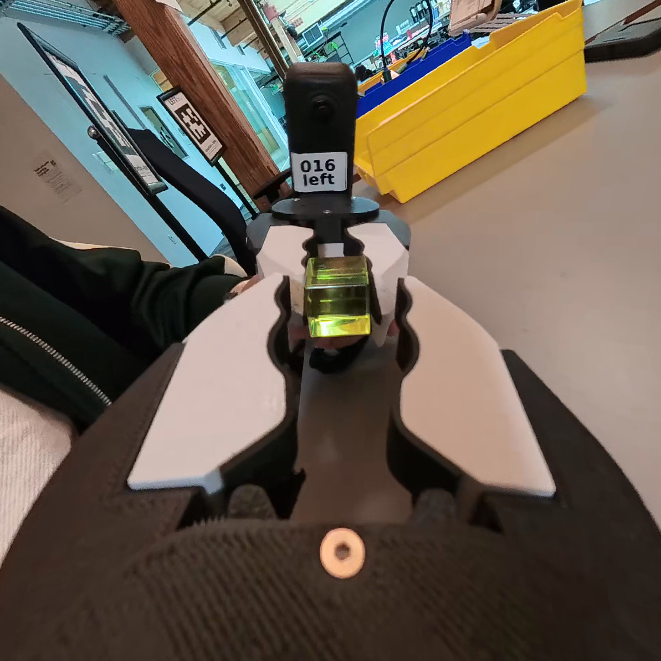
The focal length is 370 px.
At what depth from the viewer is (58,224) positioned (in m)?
3.83

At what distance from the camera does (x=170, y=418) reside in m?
0.08

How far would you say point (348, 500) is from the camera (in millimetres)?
203

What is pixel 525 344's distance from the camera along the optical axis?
0.21 meters

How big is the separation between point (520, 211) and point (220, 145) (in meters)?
1.67

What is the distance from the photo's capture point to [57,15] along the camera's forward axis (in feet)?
12.64

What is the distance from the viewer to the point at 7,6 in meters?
3.25

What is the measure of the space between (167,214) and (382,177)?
59.8 centimetres

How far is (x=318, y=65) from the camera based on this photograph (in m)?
0.21

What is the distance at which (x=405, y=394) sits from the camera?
3.22 inches

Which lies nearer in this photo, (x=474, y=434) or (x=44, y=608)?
(x=44, y=608)

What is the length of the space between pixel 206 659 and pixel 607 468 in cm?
6.8

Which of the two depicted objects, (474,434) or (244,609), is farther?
(474,434)

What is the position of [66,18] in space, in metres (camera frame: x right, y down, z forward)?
(-2.993, -3.587, 4.002)

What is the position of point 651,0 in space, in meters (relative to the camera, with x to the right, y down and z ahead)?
(0.554, -0.570, 0.558)

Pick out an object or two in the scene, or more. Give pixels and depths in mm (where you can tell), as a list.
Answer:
- cube [335,302]: 137 mm
- blue bin [418,70]

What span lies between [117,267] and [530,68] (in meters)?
0.52

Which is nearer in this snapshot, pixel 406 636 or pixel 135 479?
pixel 406 636
